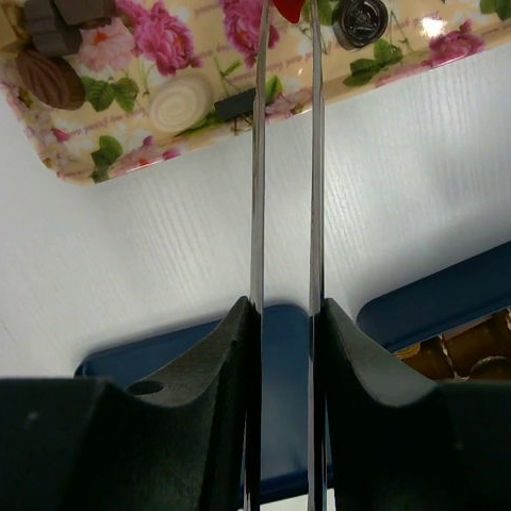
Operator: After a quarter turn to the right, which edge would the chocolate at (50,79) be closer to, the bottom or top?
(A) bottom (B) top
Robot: (B) top
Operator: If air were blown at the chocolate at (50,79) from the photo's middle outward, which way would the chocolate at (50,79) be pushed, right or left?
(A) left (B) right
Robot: (A) left
